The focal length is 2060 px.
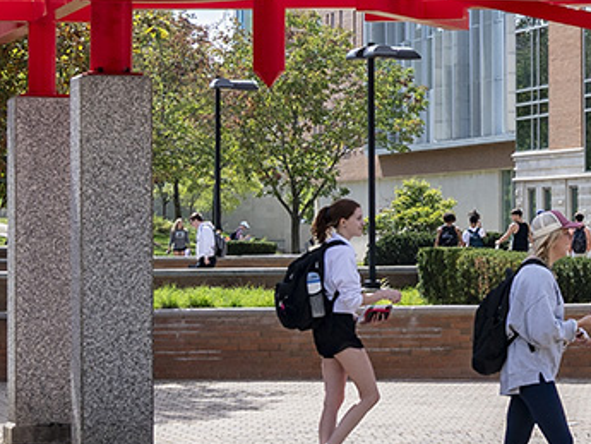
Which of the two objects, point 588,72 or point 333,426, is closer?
point 333,426

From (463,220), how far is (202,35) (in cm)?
1275

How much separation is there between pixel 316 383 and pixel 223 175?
43.5 meters

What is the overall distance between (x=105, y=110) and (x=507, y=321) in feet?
8.43

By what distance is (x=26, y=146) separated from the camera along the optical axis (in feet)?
39.2

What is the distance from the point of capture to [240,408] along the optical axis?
49.3 feet

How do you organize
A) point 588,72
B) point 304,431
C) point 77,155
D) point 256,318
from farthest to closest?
point 588,72 > point 256,318 > point 304,431 > point 77,155

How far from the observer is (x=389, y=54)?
30.0m

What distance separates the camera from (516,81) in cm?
5882

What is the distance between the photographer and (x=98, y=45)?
34.2 feet

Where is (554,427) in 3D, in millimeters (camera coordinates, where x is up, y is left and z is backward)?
(-882, -1110, -8830)

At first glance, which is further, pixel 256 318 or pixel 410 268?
pixel 410 268

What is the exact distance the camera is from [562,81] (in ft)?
169

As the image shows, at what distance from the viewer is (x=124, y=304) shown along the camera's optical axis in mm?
10446

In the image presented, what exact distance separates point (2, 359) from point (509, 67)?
48561 mm

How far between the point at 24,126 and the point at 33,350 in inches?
51.7

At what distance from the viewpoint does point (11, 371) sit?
40.1ft

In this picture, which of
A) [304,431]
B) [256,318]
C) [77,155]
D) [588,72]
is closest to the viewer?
[77,155]

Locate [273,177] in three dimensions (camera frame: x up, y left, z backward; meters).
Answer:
(1.16, 0.58, -53.66)

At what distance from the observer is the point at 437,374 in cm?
1787

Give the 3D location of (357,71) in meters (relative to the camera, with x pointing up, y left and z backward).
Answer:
(3.72, -1.52, -50.85)

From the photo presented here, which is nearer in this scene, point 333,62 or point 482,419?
point 482,419

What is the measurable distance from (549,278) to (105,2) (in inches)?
114
